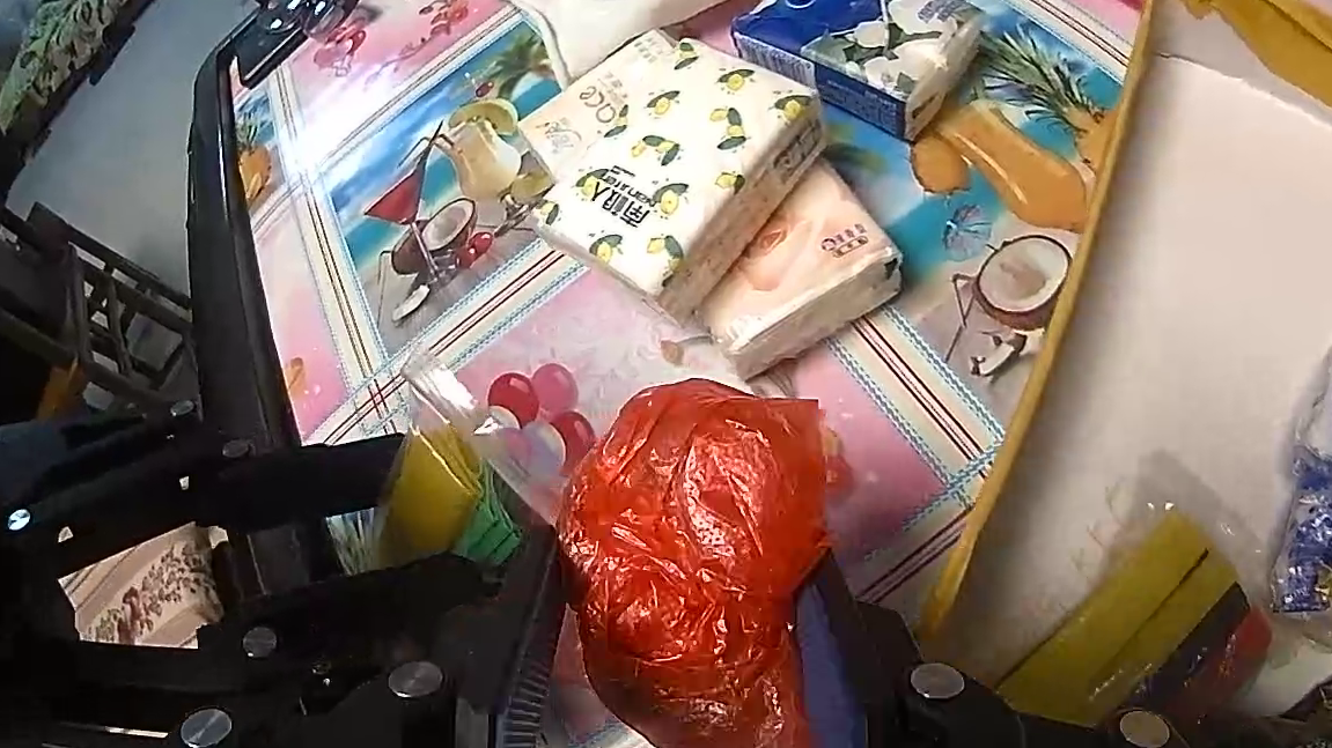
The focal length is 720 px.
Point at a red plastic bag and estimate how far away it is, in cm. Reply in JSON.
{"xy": [694, 518], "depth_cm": 10.2}
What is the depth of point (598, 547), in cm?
10.6
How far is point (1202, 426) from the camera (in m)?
0.15
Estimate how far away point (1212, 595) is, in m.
0.12
